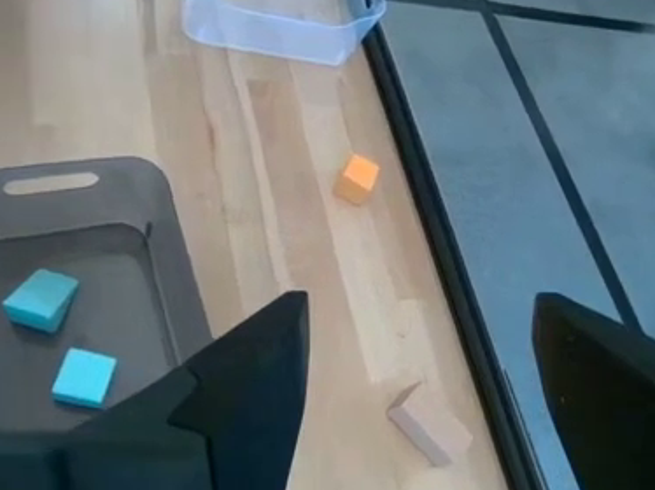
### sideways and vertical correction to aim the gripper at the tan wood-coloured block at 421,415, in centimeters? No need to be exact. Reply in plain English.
Depth aside, aligning with the tan wood-coloured block at 421,415 needs a move of 4 cm right and 24 cm down.

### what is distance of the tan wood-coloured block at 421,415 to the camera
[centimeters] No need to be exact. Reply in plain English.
The picture puts the tan wood-coloured block at 421,415 at a depth of 45 cm.

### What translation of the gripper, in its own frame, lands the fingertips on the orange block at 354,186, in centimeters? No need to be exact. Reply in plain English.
The TCP reaches the orange block at 354,186 after a tool-frame translation of 2 cm left, 9 cm down and 42 cm forward.

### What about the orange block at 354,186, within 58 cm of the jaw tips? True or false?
true

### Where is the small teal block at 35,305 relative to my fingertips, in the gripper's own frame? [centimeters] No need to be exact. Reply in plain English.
In the end effector's own frame, reaching the small teal block at 35,305 takes a move of 22 cm left, 12 cm down and 23 cm forward.

